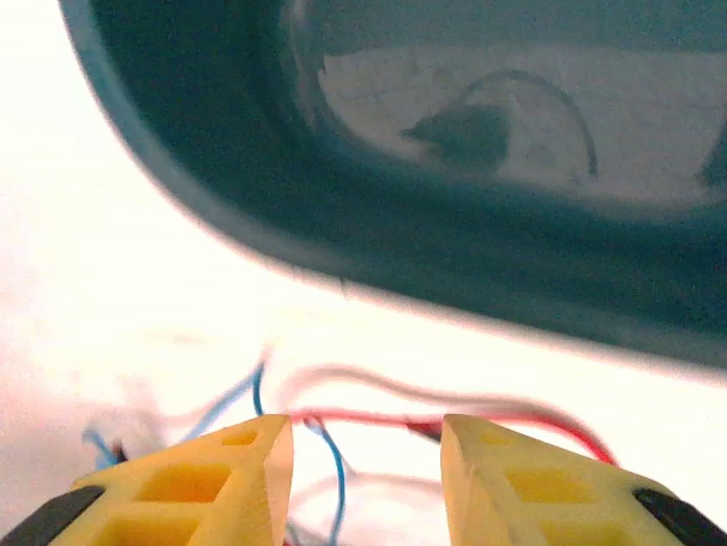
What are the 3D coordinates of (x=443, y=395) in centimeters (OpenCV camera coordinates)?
(2.4, 3.7, 14.2)

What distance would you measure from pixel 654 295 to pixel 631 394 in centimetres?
6.5

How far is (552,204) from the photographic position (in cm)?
12.1

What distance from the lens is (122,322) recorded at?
0.156m

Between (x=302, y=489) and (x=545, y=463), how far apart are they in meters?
0.109

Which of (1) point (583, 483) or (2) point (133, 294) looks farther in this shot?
(2) point (133, 294)

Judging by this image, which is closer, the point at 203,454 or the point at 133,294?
the point at 203,454

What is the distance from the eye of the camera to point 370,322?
0.462ft

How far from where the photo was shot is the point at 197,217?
73mm

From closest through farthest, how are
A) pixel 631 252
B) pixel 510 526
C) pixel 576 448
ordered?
pixel 510 526 → pixel 631 252 → pixel 576 448

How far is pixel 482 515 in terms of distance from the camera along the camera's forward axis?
0.065 meters

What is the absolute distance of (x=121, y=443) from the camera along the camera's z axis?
16.8 cm

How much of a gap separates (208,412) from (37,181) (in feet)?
0.305

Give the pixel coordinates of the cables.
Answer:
(364, 418)

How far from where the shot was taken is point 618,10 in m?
0.109

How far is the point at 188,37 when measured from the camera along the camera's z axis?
0.277 feet

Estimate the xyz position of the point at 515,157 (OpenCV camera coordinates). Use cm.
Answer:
(3.9, -2.9, 12.0)

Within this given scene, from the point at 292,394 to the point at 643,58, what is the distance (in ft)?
0.436
